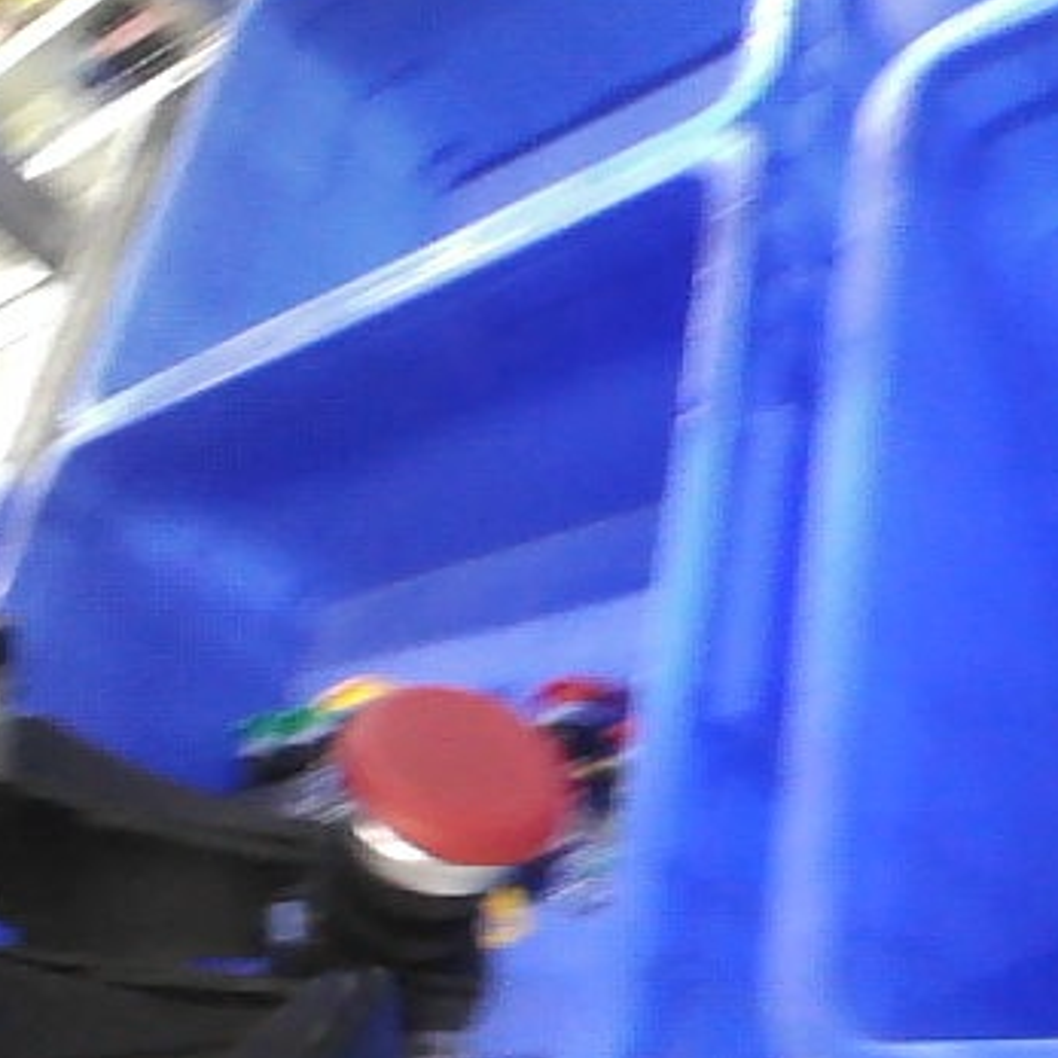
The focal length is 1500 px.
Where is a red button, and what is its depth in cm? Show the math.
Pixel: (449, 766)
Edges: (363, 711), (555, 839)
Apparent span = sqrt((555 - 363)^2 + (839 - 711)^2) = 231 px
True span: about 3.7 cm
Depth = focal length * true span / apparent span = 1500 * 3.7 / 231 = 24.0 cm
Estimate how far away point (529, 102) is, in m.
0.911
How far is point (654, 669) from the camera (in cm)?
39.3
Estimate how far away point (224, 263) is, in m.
0.819
